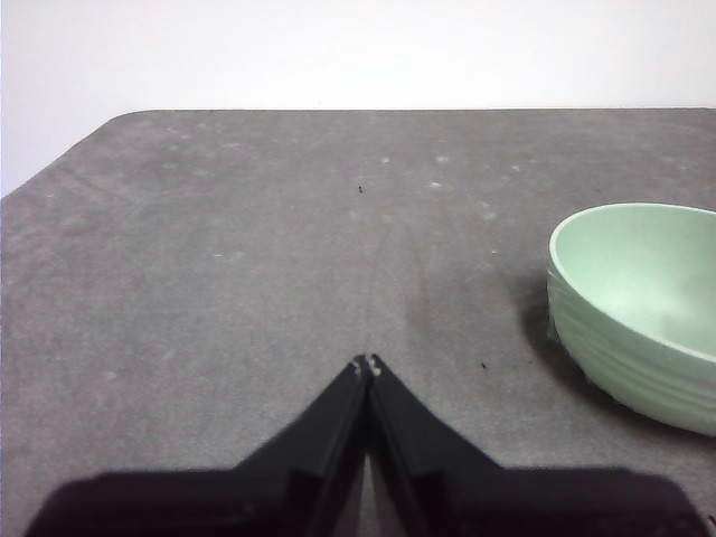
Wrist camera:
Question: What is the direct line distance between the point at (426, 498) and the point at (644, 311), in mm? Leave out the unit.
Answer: 300

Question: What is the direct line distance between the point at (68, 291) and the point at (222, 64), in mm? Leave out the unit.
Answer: 454

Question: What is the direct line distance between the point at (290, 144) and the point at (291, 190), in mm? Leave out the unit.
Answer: 133

